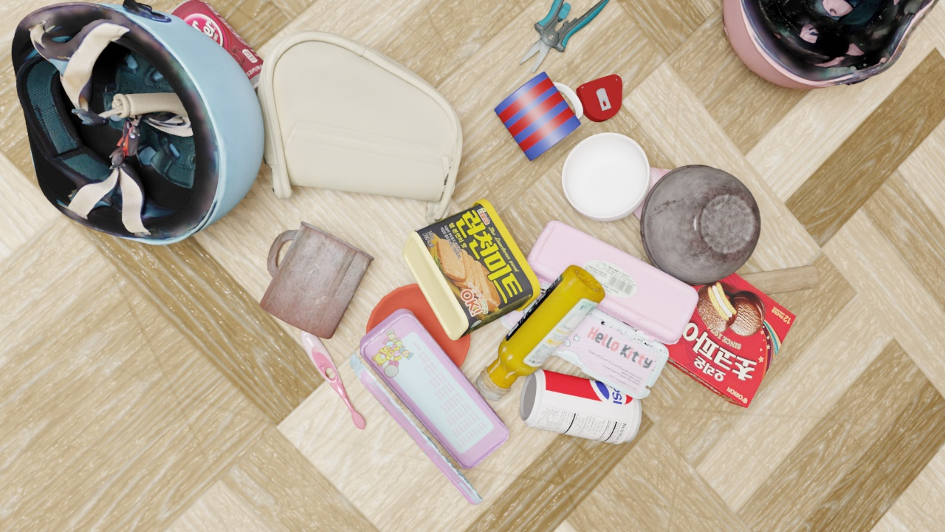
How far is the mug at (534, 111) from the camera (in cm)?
81.8
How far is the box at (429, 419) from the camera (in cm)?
73.8
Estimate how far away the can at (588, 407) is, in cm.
81.6
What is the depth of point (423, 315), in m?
0.780
